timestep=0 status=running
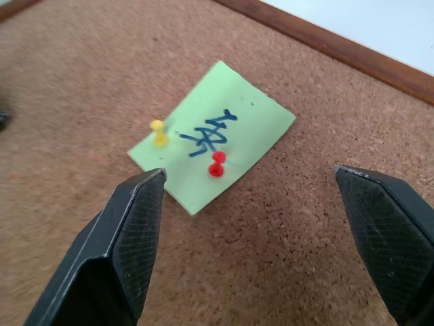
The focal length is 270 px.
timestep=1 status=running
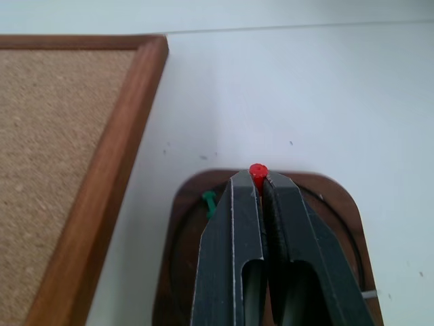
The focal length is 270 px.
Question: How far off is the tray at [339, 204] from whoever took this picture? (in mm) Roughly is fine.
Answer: 125 mm

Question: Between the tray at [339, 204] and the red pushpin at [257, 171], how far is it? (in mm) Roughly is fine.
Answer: 56 mm

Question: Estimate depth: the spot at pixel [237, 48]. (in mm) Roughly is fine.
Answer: 213 mm

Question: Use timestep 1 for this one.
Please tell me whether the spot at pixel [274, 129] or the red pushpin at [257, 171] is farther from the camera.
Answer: the spot at pixel [274, 129]

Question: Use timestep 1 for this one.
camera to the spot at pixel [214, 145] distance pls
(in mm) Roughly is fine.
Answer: 161 mm

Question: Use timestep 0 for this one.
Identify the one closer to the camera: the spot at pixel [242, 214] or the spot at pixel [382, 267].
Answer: the spot at pixel [382, 267]

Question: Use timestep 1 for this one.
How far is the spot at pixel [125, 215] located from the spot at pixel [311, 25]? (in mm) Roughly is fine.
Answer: 216 mm

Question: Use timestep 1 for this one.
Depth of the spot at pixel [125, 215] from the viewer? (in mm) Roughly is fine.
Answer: 135 mm

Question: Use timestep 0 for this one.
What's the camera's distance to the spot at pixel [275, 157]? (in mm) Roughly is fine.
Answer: 131 mm

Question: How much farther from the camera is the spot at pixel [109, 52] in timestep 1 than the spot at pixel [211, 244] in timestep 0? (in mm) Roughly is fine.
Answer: 93 mm

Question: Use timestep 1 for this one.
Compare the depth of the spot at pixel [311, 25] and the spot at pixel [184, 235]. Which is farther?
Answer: the spot at pixel [311, 25]

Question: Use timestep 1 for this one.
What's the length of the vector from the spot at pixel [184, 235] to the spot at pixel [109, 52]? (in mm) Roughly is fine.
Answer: 160 mm

